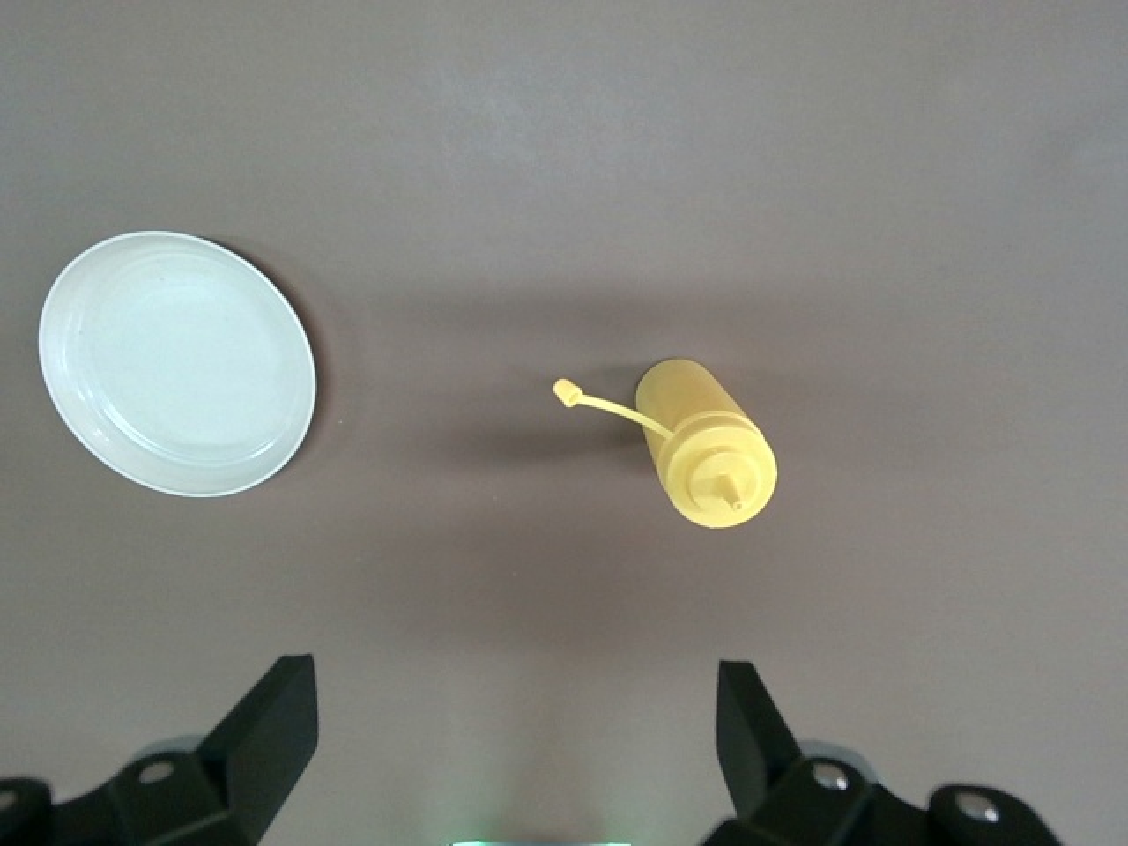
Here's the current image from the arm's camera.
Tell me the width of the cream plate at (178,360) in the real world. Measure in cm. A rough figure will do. 20 centimetres
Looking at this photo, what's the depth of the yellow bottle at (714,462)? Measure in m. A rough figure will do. 0.37 metres
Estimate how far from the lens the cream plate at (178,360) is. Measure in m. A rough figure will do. 0.51 metres
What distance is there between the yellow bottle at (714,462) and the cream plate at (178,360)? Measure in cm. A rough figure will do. 41 centimetres
